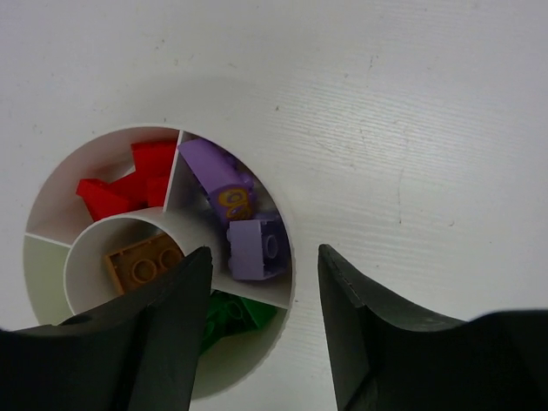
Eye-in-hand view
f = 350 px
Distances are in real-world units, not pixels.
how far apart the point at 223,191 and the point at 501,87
about 21.1 centimeters

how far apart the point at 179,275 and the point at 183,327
about 1.6 centimeters

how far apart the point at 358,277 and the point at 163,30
about 24.4 centimeters

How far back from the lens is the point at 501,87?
about 23.7 centimeters

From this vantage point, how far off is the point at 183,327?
about 10.1 centimeters

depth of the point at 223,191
about 16.4 centimeters

